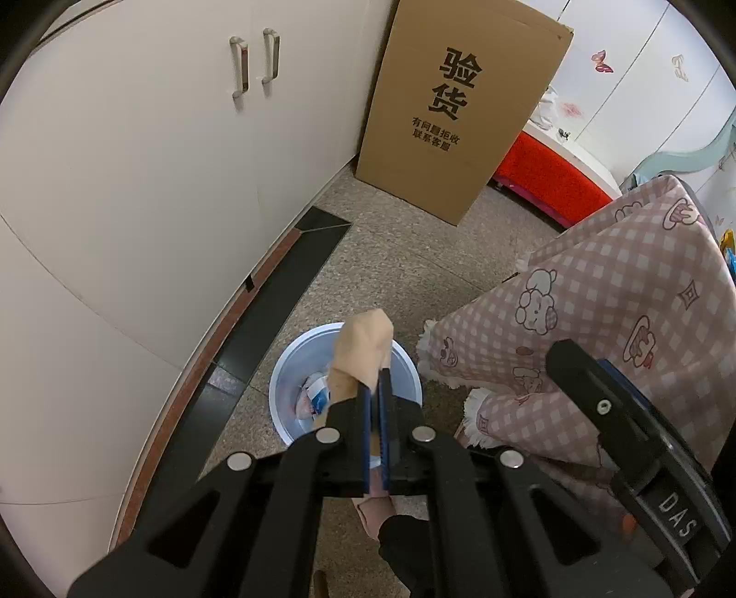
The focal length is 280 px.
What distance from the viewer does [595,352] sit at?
0.25m

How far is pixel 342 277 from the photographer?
31.68 inches

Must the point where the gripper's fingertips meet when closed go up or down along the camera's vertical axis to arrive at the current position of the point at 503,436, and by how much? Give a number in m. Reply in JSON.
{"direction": "down", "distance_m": 0.116}

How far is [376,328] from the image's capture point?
0.13 m

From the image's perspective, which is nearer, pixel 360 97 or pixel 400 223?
pixel 360 97

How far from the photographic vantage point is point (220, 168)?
36.9 centimetres

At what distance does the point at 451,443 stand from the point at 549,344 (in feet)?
0.96

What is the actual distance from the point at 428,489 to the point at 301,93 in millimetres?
616

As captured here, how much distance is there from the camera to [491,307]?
14.53 inches

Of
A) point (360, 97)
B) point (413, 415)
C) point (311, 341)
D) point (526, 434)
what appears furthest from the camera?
point (360, 97)

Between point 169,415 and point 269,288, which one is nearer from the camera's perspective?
point 169,415

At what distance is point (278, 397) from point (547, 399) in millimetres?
379

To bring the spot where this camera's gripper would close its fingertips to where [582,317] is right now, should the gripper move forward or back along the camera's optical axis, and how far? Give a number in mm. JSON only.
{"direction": "forward", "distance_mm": 103}

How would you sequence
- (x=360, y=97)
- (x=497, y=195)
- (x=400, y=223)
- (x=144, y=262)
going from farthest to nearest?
(x=497, y=195) → (x=400, y=223) → (x=360, y=97) → (x=144, y=262)

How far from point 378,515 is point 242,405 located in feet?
1.33

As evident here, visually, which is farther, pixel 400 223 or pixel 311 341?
pixel 400 223

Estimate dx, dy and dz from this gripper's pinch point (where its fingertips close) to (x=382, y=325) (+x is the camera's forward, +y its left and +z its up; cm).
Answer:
(0.0, -0.6, 2.6)

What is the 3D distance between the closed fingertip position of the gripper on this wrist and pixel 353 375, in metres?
0.02

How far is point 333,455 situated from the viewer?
7.4 cm

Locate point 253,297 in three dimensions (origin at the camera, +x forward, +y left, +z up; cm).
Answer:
(72.7, 31.8, 2.8)

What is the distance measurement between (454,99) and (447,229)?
1.564 ft

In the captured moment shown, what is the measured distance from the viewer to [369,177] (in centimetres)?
96.4

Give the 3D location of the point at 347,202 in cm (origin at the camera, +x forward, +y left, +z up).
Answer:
(92.8, 7.9, 36.2)

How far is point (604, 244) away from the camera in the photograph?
0.20 m

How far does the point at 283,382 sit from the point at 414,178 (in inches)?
30.54

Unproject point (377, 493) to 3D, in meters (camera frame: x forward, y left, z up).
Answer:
(0.515, -0.016, -0.400)

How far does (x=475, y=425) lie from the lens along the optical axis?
1.111 feet
